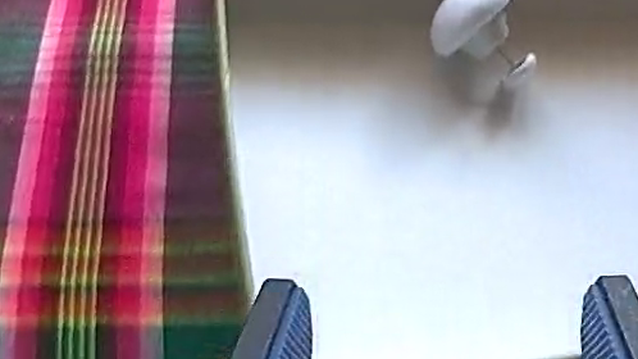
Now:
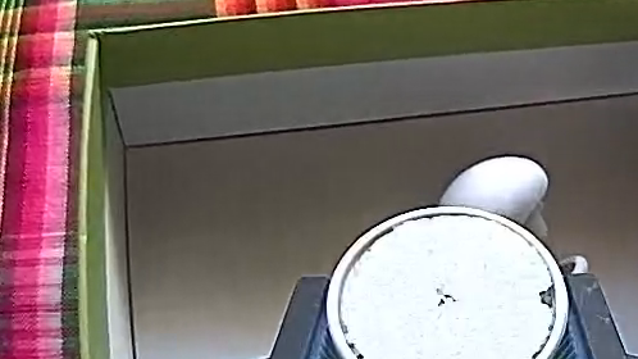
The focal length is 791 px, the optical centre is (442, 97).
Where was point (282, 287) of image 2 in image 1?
[328, 55]
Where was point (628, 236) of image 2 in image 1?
[566, 56]
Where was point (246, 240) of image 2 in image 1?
[305, 27]
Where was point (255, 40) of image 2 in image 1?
out of view
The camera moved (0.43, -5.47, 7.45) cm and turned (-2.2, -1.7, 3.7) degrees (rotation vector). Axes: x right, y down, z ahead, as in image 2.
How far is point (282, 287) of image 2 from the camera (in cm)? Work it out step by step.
Match in image 1: (328, 55)
Lens distortion: too large to triangulate
Depth by eye ≈ 14.6 cm
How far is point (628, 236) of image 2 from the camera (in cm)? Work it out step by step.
Match in image 1: (566, 56)
Lens distortion: small
With the camera's turn undone = (566, 56) rotated by (2.2, 1.7, -3.7) degrees = (587, 16)
Disparity in y = 16 - 236 = -220 px
Pixels from centre = 16 - 97 = -81 px
Depth = (focal length × move down - pixels from centre × move ahead) / disparity = (791 × (-5.47) - (-81) × 7.45) / (-220) = (-4326.77 - (-603.45)) / (-220) = -3723.32 / (-220) = 16.9 cm
